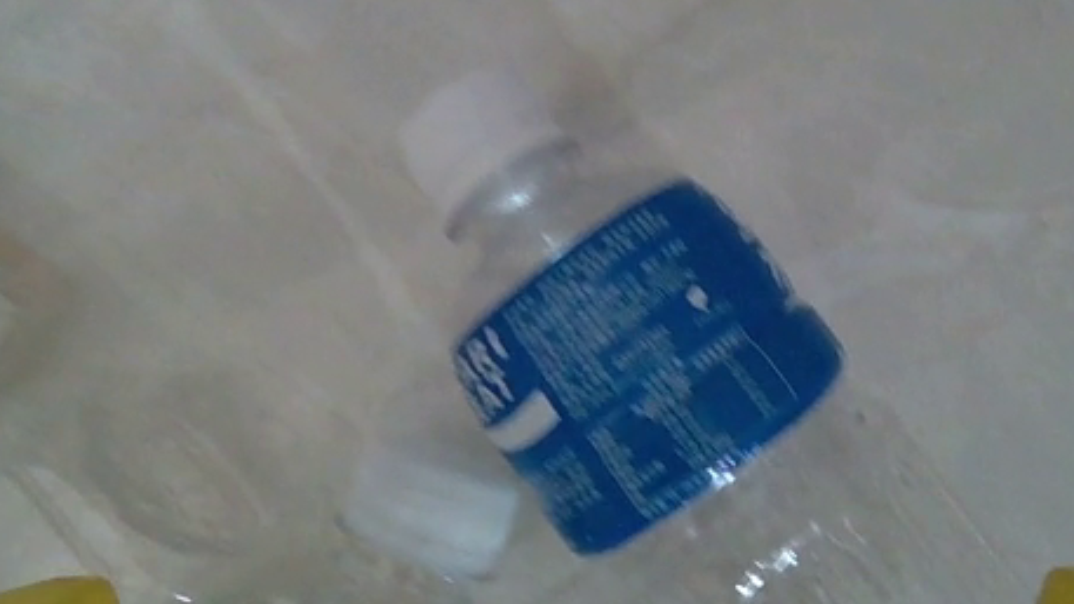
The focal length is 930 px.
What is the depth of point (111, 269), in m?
0.227
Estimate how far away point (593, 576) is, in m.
0.210
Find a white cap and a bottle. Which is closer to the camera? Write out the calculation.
White cap: pixel (480, 123), depth ≈ 18.3 cm
Bottle: pixel (647, 370), depth ≈ 15.1 cm
Compare the depths: 15.1 < 18.3
Answer: bottle
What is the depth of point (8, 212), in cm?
23.1
